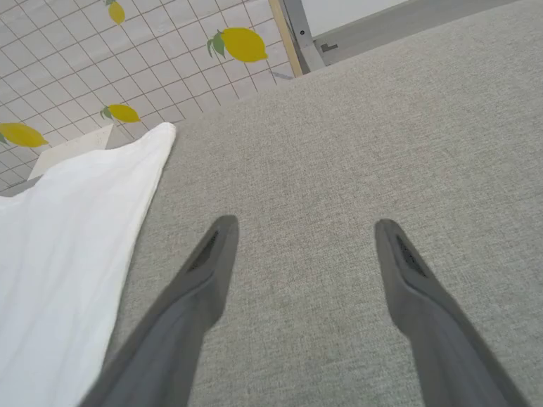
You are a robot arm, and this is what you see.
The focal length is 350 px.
How far off is the lemon-patterned wall near (x=19, y=28) from whoever took this picture? Use cm. No need to be exact.
The estimated depth of the lemon-patterned wall near (x=19, y=28) from the camera is 68 centimeters.

When you look at this picture and think about how far things are from the camera, which would you say is nearer, the point at (x=62, y=72) or the point at (x=314, y=30)?
Out of the point at (x=62, y=72) and the point at (x=314, y=30), closest to the camera is the point at (x=62, y=72).

Guess how far the point at (x=463, y=296) is from the lens. Use cm. No need to be exact.
Relative to the camera, the point at (x=463, y=296) sits at a depth of 14 centimeters.

How far off is the point at (x=516, y=99) from whoever took this picture? Use cm. No need to be exact.
The camera is separated from the point at (x=516, y=99) by 20 centimeters.

Distance of the point at (x=92, y=285) from the lens? Use cm. No need to be exact.
The camera sees the point at (x=92, y=285) at a depth of 21 centimeters.

Need to know if the point at (x=10, y=2) is further from the camera than the point at (x=115, y=258).
yes

